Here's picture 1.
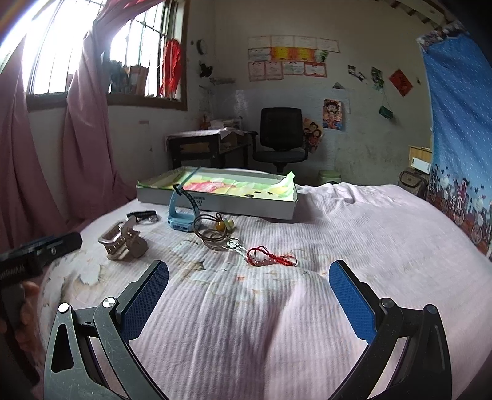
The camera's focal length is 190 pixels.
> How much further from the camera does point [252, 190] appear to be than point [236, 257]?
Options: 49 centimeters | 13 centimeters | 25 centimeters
25 centimeters
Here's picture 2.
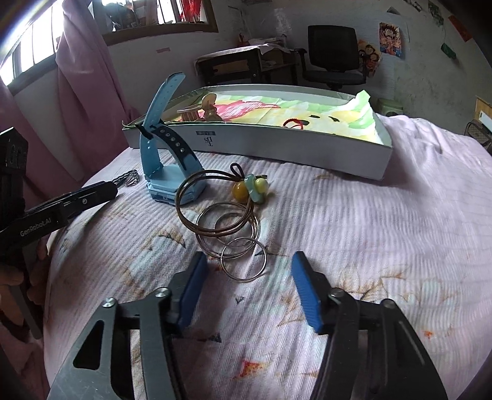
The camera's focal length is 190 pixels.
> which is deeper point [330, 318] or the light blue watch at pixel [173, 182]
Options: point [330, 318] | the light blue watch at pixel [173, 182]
the light blue watch at pixel [173, 182]
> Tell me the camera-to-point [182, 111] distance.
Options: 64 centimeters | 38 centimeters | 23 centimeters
23 centimeters
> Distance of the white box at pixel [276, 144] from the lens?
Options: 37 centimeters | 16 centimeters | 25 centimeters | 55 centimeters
16 centimeters
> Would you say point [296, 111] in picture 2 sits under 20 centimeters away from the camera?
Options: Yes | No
No
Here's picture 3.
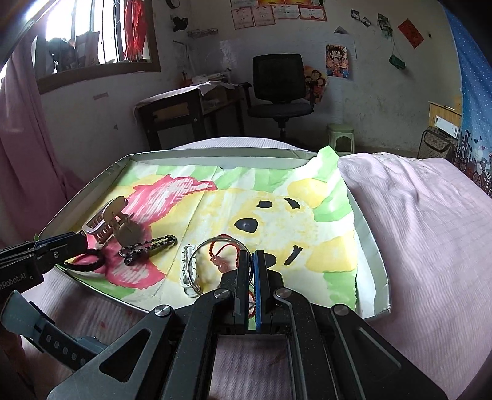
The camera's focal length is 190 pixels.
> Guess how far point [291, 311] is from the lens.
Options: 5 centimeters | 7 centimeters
7 centimeters
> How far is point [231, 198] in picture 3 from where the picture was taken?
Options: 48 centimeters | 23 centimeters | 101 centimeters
23 centimeters
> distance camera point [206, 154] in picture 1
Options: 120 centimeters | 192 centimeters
120 centimeters
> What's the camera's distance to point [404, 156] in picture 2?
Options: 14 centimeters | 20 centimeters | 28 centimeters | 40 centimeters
20 centimeters
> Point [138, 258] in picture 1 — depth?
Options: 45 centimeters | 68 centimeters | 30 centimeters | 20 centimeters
20 centimeters
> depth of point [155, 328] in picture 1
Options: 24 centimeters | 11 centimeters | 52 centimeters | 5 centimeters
11 centimeters
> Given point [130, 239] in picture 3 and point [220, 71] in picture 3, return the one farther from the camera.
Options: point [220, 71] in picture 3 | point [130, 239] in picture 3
point [220, 71] in picture 3
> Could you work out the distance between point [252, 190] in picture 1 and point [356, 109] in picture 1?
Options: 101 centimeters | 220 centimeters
220 centimeters
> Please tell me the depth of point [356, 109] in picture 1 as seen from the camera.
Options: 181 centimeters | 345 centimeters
181 centimeters
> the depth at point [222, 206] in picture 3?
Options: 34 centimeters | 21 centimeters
21 centimeters
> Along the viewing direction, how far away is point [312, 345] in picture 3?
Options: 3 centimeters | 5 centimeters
5 centimeters
